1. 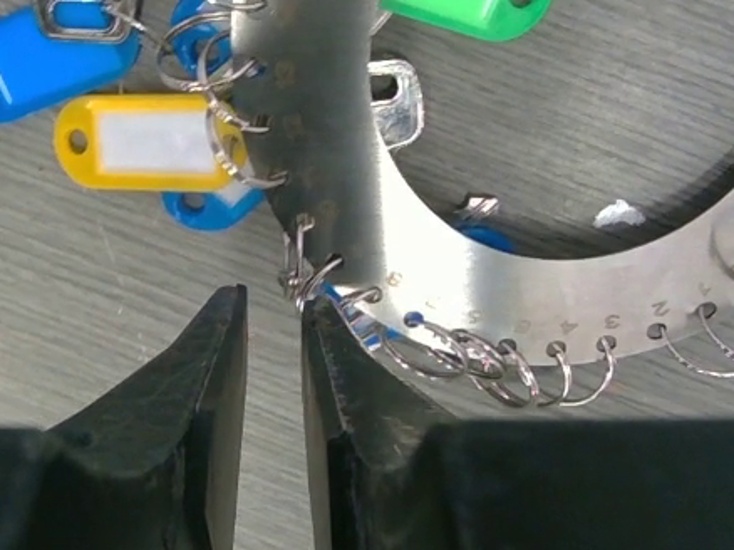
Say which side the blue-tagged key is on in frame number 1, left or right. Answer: left
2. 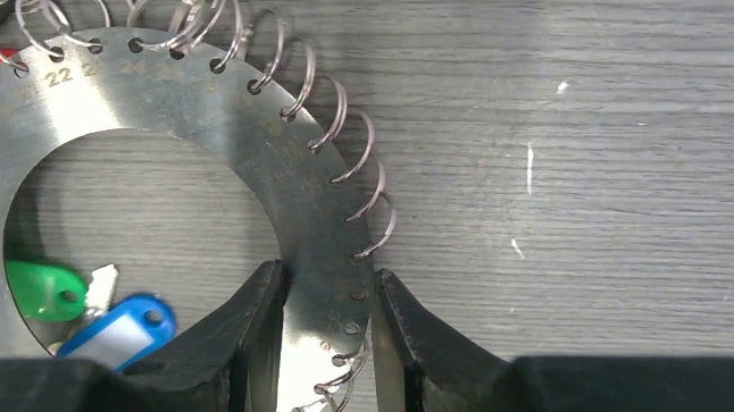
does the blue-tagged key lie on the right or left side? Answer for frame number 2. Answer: left
